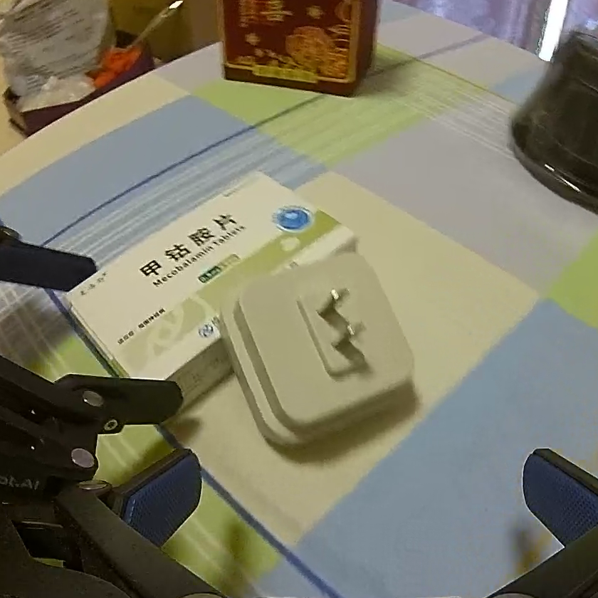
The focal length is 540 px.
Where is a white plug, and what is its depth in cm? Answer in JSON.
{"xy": [320, 352], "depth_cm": 18.2}
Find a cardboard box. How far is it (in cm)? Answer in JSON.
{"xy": [150, 310], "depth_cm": 20.8}
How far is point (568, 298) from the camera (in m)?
0.256
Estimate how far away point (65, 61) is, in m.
0.826
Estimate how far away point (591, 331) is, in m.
0.244
